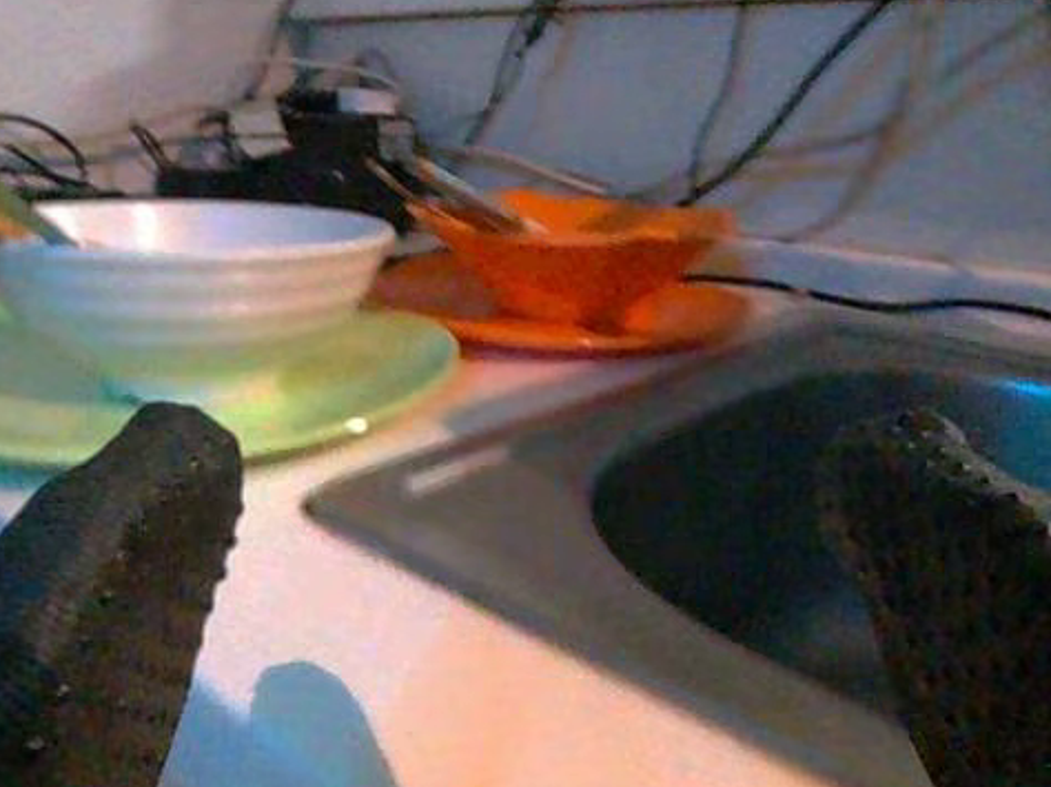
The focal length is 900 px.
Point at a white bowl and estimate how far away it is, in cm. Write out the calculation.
Pixel: (176, 295)
Edge pixels: (1, 300), (360, 300)
Size in the image = 360 - 1 = 359 px
Physical size ~ 12.1 cm
Depth = focal length * physical size / size in the image = 900 * 12.1 / 359 = 30.3 cm
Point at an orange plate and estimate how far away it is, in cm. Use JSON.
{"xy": [684, 315], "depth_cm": 51.7}
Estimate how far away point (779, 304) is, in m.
0.581
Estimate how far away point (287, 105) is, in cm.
80.8
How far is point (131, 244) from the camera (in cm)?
39.4
